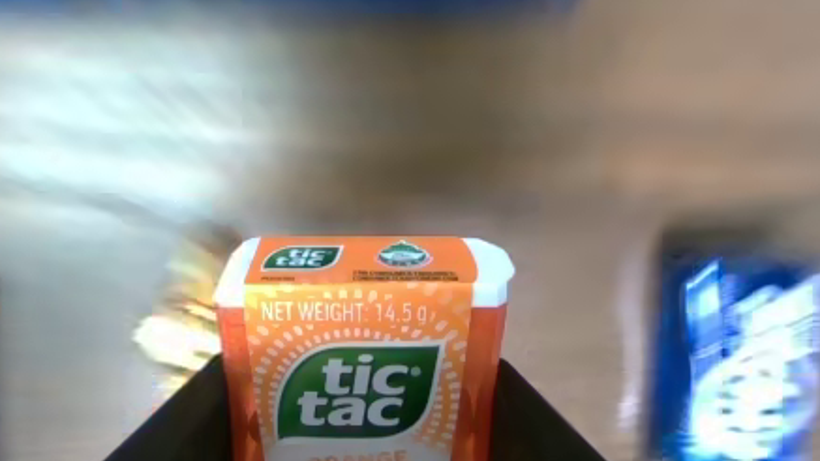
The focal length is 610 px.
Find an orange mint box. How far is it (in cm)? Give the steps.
Position in the image: (359, 317)
Edges: (226, 371), (496, 371)
Apparent span = 496 - 226 = 270 px
True span ~ 3.4 cm
Depth = focal length * true span / apparent span = 610 * 3.4 / 270 = 7.7 cm
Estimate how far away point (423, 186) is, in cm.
18.7
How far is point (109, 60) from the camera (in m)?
0.17
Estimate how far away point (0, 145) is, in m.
0.17
